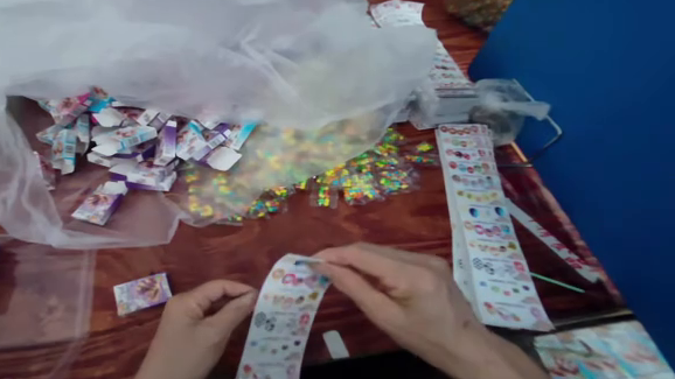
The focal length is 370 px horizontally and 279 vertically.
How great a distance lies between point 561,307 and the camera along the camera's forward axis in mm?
463

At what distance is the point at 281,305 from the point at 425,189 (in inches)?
11.95

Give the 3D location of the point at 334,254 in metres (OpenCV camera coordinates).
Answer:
(-0.005, 0.062, 0.280)

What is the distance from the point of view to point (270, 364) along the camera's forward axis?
33.0 centimetres

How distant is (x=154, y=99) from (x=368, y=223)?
323mm

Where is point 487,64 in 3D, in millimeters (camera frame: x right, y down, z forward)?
(227, -266, 646)

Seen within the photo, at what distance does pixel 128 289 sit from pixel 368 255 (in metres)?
0.274

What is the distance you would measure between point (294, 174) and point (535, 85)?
36.8cm

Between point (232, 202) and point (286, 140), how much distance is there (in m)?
0.131

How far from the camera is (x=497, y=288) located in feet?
1.485

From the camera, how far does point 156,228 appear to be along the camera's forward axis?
41.8cm

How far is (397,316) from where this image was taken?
0.259 meters

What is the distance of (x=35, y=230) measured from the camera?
13.94 inches

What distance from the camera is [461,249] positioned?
485 millimetres

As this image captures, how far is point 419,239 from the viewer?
490 mm

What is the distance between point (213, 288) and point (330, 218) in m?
0.214

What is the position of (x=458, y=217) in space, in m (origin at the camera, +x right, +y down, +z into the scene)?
(0.138, 0.043, 0.507)

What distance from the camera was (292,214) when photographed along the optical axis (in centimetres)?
48.1
